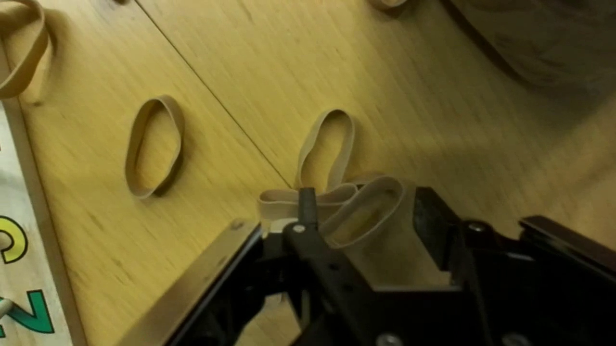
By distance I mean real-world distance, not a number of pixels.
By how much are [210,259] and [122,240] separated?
0.394ft

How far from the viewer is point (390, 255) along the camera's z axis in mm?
219

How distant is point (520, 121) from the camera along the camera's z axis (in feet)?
0.668

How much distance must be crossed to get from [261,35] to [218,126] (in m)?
0.052

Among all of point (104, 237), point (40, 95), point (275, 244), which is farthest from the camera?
point (104, 237)

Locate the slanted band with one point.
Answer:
(352, 203)

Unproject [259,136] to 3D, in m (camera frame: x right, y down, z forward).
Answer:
(-0.026, -0.020, 0.191)

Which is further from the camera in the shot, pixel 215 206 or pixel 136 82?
pixel 215 206

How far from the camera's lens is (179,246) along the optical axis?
0.669ft

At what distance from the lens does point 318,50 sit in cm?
18.3

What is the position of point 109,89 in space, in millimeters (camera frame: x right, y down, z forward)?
(-99, -42, 178)

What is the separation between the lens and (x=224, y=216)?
0.202 metres

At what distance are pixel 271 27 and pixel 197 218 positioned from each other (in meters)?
0.111

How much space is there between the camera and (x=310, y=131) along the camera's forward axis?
19.3 centimetres

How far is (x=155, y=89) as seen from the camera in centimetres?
18.0

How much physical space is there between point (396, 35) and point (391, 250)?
0.409 feet

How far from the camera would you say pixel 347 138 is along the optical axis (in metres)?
0.195

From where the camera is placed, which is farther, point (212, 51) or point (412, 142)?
point (412, 142)
